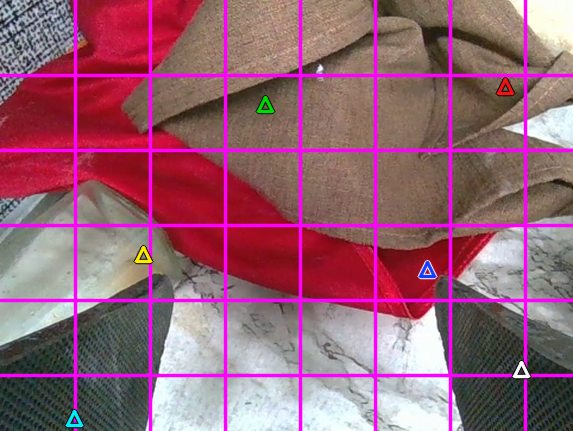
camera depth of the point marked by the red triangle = 24.6 cm.
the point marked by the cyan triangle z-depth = 9.1 cm.
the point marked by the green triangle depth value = 24.3 cm.
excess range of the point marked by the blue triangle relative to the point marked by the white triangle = 15.7 cm.
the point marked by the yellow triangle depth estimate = 22.6 cm.
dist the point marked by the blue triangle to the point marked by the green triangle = 12.1 cm.
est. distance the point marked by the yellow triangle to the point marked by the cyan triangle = 14.0 cm.
